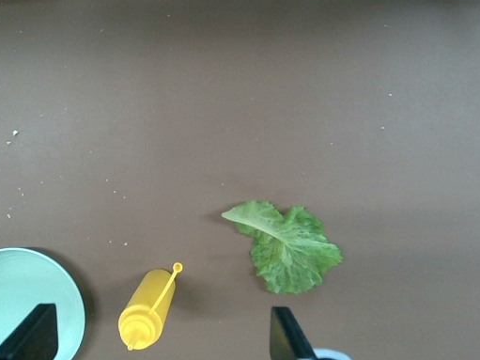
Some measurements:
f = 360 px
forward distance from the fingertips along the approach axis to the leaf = 12.7 inches.
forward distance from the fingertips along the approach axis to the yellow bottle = 8.0 inches.
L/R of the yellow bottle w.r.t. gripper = Left.
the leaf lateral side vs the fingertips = Right.
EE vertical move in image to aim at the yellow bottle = Down.
